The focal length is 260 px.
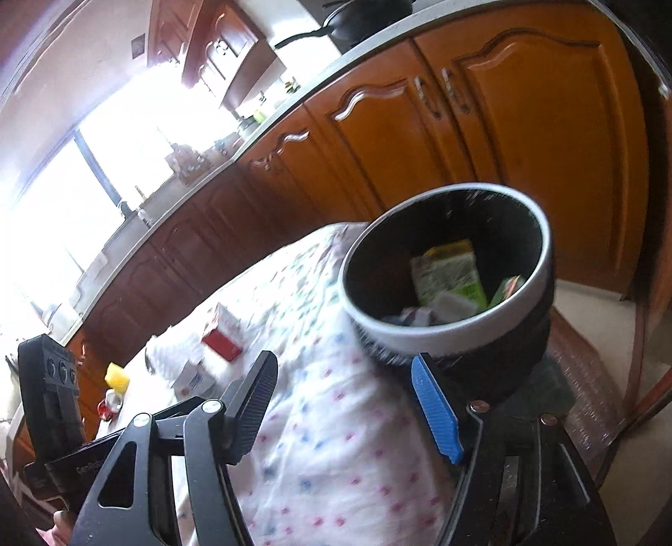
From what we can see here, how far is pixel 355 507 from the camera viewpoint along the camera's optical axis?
0.115m

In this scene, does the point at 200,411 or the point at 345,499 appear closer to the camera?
the point at 200,411

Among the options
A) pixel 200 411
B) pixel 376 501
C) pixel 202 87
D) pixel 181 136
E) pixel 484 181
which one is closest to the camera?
pixel 200 411

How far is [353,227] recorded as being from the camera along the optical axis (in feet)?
1.433

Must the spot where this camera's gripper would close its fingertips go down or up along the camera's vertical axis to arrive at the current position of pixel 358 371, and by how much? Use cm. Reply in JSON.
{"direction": "down", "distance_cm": 3.0}

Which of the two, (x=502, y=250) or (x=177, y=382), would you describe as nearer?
(x=177, y=382)

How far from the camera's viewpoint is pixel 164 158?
1.442m

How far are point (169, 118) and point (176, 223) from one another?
1245mm

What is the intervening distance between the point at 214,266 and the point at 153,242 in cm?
43.3

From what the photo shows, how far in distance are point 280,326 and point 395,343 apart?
0.163 metres

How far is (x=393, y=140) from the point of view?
61.8 cm

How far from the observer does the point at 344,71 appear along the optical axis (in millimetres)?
502

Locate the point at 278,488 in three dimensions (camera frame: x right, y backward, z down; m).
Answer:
(-0.047, -0.146, 0.149)

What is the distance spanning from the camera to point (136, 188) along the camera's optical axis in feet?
4.706

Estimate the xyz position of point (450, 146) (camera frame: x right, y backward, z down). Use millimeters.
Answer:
(264, -518, -343)

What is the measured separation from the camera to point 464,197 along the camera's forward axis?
0.261 m

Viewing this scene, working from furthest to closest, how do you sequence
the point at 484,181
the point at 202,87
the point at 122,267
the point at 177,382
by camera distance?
1. the point at 202,87
2. the point at 122,267
3. the point at 484,181
4. the point at 177,382

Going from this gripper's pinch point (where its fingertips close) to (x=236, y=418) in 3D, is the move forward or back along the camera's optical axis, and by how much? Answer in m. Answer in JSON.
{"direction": "back", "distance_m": 0.057}

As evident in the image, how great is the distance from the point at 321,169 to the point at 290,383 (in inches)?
35.60

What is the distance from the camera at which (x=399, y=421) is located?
0.555ft

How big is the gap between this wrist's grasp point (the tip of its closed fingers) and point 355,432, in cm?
6.8

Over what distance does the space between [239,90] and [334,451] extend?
7.124 ft

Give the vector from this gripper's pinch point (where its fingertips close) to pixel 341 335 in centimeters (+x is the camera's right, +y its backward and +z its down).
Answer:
(-0.1, -10.3, 0.7)

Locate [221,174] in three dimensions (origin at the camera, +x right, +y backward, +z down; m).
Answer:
(-0.738, -1.368, -0.700)

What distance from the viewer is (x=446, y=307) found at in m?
0.263

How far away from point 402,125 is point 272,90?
149.5cm

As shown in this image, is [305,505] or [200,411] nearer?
[200,411]
